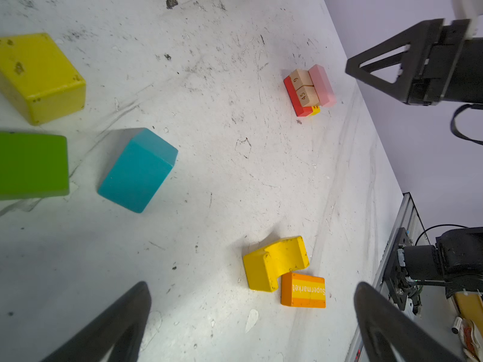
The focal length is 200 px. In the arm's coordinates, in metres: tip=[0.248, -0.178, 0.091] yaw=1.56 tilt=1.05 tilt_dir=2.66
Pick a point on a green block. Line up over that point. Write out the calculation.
Green block: at (25, 159)
Where the gripper would land: (185, 288)
Error right in the picture ≈ -0.100 m
Error up in the picture ≈ 0.059 m
Picture right, in the arm's axes = (cos(yaw), sin(yaw)) = (cos(1.56), sin(1.56)) = (0.011, 1.000)
Picture up, in the arm's axes = (-sin(yaw), cos(yaw)) = (-1.000, 0.011)
Move = error right × picture right + error up × picture up = -0.100 × (0.011, 1.000) + 0.059 × (-1.000, 0.011) = (-0.060, -0.099) m
Goal = tip + move = (0.248, -0.178) + (-0.060, -0.099) = (0.188, -0.277) m
Length of the move = √((-0.060)² + (-0.099)²) = 0.116 m
Lined up before the move (within 0.02 m)? 0.116 ≥ 0.02, so no
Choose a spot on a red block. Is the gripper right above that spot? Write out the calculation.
Red block: at (302, 111)
Where the gripper would land: (185, 288)
Error right in the picture ≈ 0.150 m
Error up in the picture ≈ 0.225 m
Picture right, in the arm's axes = (cos(yaw), sin(yaw)) = (cos(1.56), sin(1.56)) = (0.011, 1.000)
Picture up, in the arm's axes = (-sin(yaw), cos(yaw)) = (-1.000, 0.011)
Move = error right × picture right + error up × picture up = 0.150 × (0.011, 1.000) + 0.225 × (-1.000, 0.011) = (-0.223, 0.152) m
Goal = tip + move = (0.248, -0.178) + (-0.223, 0.152) = (0.025, -0.026) m
Length of the move = √((-0.223)² + 0.152²) = 0.270 m
Lined up (within 0.02 m)? 0.270 ≥ 0.02, so no
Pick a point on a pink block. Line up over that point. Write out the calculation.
Pink block: at (323, 87)
Where the gripper would land: (185, 288)
Error right in the picture ≈ 0.164 m
Error up in the picture ≈ 0.256 m
Picture right, in the arm's axes = (cos(yaw), sin(yaw)) = (cos(1.56), sin(1.56)) = (0.011, 1.000)
Picture up, in the arm's axes = (-sin(yaw), cos(yaw)) = (-1.000, 0.011)
Move = error right × picture right + error up × picture up = 0.164 × (0.011, 1.000) + 0.256 × (-1.000, 0.011) = (-0.254, 0.167) m
Goal = tip + move = (0.248, -0.178) + (-0.254, 0.167) = (-0.006, -0.011) m
Length of the move = √((-0.254)² + 0.167²) = 0.304 m
Lined up before the move (within 0.02 m)? 0.304 ≥ 0.02, so no
